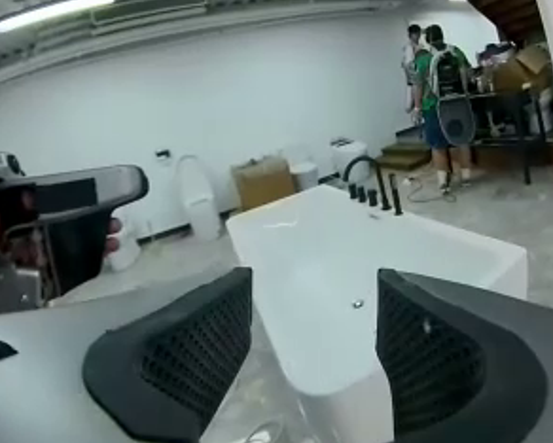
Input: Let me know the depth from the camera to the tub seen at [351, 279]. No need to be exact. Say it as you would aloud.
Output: One hundred sixty-eight centimetres.
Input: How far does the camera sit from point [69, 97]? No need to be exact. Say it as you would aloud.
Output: Three hundred eleven centimetres.
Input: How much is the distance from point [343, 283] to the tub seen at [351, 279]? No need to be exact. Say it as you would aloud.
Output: Five centimetres.
